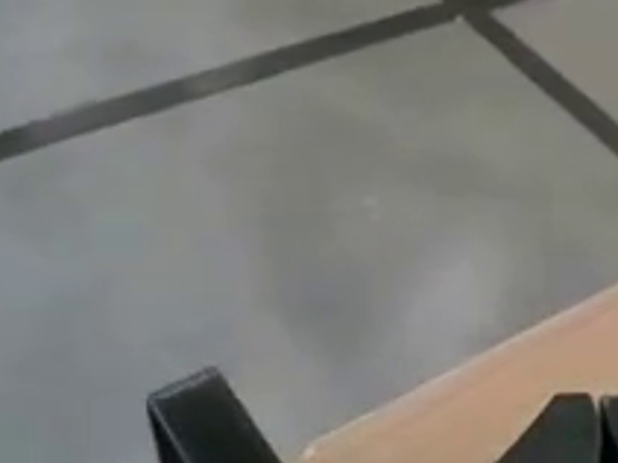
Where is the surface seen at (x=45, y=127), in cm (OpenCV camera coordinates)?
(-44.5, -17.9, 181.4)

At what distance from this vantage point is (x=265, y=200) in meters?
1.674

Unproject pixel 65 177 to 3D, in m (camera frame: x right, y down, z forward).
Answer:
(-0.392, -0.088, 1.722)

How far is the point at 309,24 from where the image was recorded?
2.045m

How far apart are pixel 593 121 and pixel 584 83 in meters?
0.114

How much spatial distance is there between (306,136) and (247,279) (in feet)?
1.179

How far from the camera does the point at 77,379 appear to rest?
142.9cm

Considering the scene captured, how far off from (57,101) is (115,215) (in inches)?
12.65

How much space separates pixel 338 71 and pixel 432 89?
18.9 centimetres

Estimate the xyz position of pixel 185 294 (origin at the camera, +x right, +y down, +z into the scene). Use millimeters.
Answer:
(-179, 98, 1531)

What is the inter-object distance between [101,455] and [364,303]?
0.438m

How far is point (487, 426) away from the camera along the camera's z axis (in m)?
0.179

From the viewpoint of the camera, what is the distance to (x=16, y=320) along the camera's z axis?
4.951 ft

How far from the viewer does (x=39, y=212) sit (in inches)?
65.58

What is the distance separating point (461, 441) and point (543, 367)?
0.083ft

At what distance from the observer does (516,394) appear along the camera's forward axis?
184mm

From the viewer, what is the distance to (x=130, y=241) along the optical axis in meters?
1.614

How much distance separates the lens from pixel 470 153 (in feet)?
5.759
